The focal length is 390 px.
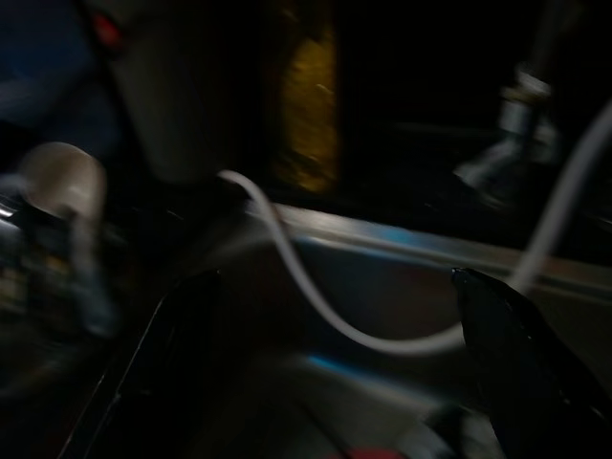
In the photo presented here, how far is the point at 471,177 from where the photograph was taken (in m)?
0.311

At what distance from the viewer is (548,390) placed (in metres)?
0.067

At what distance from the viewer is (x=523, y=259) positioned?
30.9 centimetres

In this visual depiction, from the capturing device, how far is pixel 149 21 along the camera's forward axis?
34.1 centimetres

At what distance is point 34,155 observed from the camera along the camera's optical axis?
389 millimetres

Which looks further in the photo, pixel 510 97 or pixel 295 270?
pixel 295 270

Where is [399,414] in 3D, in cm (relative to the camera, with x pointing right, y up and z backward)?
(9.9, -20.5, -40.2)

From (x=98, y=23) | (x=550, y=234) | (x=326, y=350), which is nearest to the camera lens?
(x=550, y=234)

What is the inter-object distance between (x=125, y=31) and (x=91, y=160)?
138 mm

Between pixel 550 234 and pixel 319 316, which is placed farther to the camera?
pixel 319 316

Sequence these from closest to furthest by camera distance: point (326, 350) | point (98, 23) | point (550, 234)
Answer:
point (550, 234)
point (98, 23)
point (326, 350)

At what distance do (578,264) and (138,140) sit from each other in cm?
44.7

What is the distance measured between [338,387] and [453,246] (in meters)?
0.209

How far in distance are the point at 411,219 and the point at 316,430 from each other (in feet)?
0.797

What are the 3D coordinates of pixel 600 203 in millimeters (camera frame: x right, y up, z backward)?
(251, 14, -326)

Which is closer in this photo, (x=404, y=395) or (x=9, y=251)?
(x=9, y=251)

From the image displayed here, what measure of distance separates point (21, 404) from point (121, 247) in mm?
137

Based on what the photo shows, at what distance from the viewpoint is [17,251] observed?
0.319 meters

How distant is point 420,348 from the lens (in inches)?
14.01

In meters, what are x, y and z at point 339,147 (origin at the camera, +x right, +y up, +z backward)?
(0.036, 0.076, -0.404)

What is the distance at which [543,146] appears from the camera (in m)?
0.278

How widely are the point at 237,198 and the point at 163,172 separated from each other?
0.092 m

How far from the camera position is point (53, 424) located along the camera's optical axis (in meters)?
0.252
